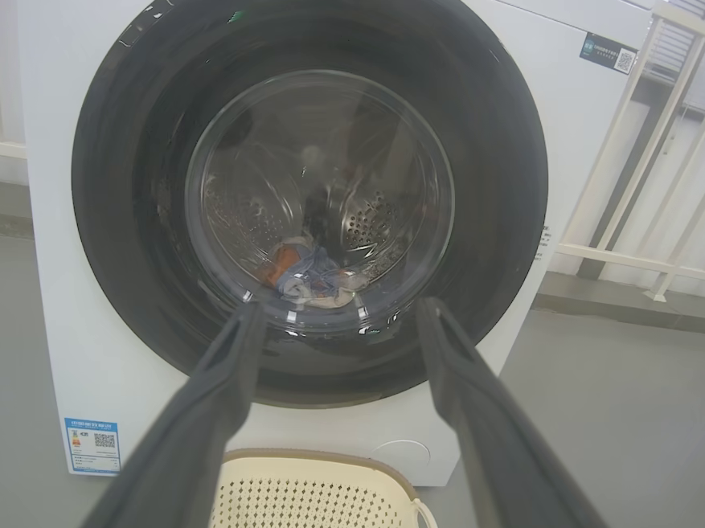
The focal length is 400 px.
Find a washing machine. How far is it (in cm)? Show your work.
Location: (317, 122)
Edge pixels: (34, 222), (565, 222)
Size in the image = 565 − 34 = 531 px
Physical size ≈ 57.2 cm
Depth = focal length × physical size ÷ size in the image = 400 × 57.2 ÷ 531 = 43.1 cm
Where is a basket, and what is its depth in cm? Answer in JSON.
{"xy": [310, 494], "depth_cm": 54.5}
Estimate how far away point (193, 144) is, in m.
0.38
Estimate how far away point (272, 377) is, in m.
0.47
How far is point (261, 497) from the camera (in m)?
0.54
